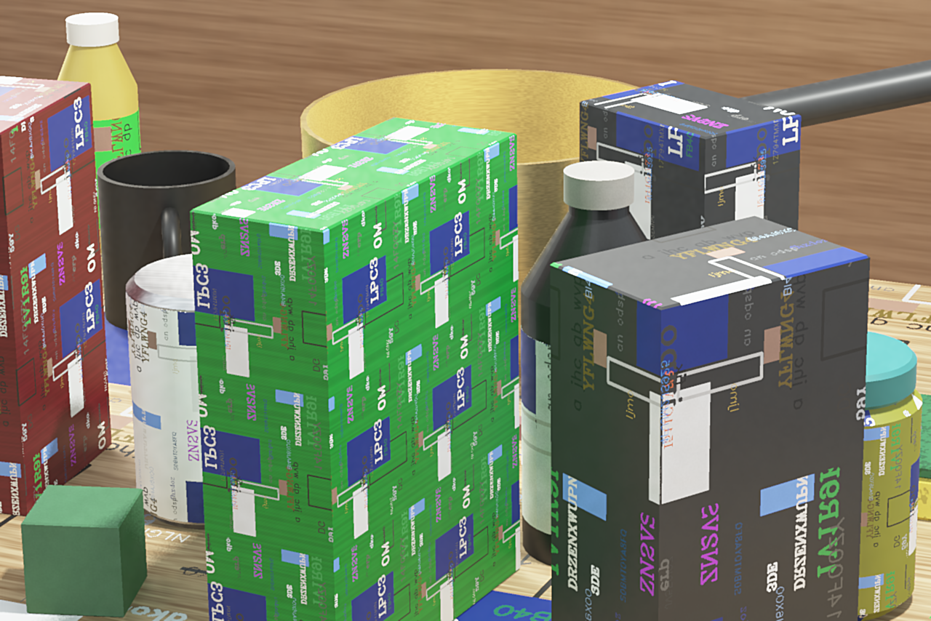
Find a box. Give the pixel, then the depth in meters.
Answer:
(361, 379), 1.079 meters

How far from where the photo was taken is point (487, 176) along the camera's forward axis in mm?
1145

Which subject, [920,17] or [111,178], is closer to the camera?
[111,178]

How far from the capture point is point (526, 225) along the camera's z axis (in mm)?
1424

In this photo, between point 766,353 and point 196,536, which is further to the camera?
point 196,536

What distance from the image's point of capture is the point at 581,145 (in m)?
1.33

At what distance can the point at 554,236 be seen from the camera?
1.20 meters

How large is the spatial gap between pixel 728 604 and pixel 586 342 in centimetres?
11.4

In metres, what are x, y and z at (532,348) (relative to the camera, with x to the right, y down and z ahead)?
(0.029, 0.016, 1.205)

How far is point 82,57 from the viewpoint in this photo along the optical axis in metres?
1.64

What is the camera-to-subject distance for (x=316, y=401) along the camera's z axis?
3.483 feet

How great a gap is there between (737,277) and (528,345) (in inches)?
7.45

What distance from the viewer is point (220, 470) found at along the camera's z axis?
109.4 cm

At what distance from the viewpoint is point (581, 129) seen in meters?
1.33

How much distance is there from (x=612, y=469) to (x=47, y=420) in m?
0.35

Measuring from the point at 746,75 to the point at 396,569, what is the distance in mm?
756

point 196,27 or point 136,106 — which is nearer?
point 136,106

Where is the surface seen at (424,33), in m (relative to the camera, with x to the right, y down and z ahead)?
(-0.028, -0.185, 1.892)
